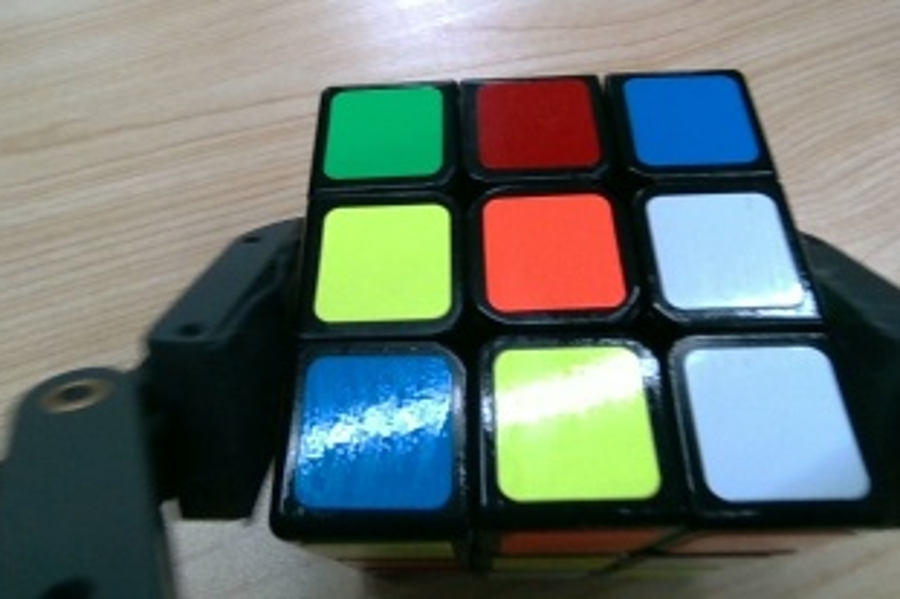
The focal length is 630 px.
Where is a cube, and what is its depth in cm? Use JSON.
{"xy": [554, 296], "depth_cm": 6.5}
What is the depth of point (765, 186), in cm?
7.0
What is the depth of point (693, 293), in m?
0.063
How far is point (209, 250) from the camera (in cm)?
13.8
